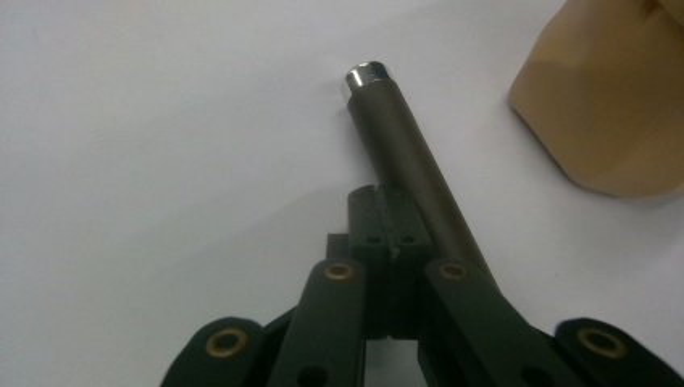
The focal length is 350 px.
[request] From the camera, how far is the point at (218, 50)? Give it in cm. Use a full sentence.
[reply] The range from the camera to the point at (218, 50) is 14.3 centimetres.
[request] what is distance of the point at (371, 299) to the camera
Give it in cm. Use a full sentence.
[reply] The point at (371, 299) is at a depth of 7.4 centimetres.
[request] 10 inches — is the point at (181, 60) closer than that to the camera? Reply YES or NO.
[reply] YES
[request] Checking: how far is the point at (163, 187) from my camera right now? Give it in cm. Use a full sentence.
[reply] The range from the camera to the point at (163, 187) is 11.5 centimetres.
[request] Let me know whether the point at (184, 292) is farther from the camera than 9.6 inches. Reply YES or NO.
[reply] NO
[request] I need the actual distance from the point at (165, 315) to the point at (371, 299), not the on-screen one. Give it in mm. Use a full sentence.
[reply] From the point at (165, 315) to the point at (371, 299) it is 63 millimetres.
